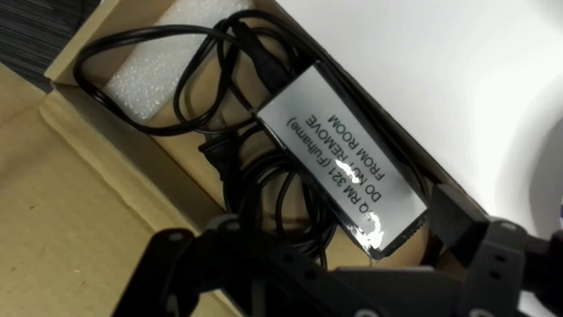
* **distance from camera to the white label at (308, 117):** 17 cm.
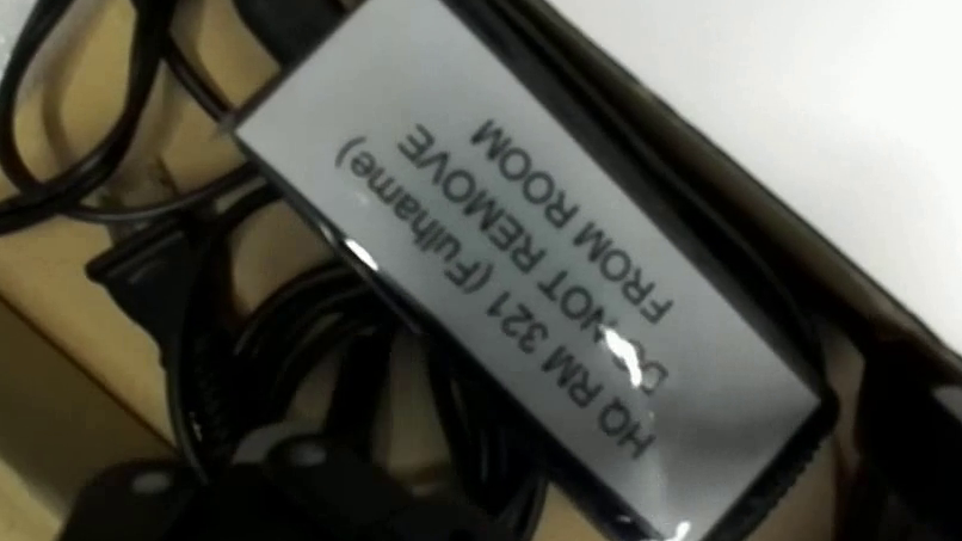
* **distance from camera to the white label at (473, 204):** 15 cm.
